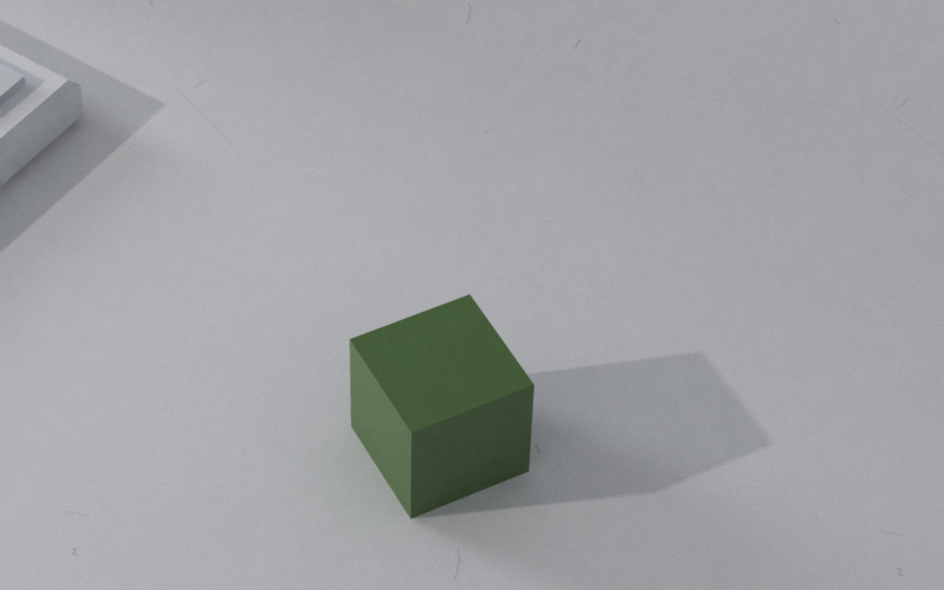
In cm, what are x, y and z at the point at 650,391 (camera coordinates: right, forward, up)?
(4.1, 62.7, -2.2)

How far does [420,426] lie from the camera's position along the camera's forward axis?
0.579 metres

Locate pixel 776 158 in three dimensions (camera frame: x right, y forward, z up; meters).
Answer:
(0.077, 0.680, 0.034)

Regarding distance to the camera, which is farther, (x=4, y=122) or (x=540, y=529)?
(x=4, y=122)

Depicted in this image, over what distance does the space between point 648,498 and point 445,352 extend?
0.188 feet

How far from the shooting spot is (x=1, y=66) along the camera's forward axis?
0.671m

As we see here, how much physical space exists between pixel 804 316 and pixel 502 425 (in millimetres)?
92

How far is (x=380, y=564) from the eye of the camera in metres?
0.591

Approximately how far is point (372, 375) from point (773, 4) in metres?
0.191

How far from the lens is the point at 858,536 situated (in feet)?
1.966

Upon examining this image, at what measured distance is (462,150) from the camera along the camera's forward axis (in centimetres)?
67.9

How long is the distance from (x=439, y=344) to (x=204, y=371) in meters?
0.064

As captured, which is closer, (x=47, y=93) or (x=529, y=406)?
(x=529, y=406)

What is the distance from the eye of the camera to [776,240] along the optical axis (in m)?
0.660

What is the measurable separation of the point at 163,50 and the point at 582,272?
0.131 meters

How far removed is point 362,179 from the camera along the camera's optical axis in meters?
0.671

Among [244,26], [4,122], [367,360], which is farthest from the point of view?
[244,26]

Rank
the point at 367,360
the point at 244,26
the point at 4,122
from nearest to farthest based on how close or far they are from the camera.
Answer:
the point at 367,360 < the point at 4,122 < the point at 244,26

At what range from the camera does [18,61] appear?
67.7 cm

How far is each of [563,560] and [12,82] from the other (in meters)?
0.189

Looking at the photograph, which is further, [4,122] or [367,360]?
[4,122]

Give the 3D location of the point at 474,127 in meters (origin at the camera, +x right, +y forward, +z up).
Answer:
(0.001, 0.685, 0.042)

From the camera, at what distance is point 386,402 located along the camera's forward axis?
0.587 metres
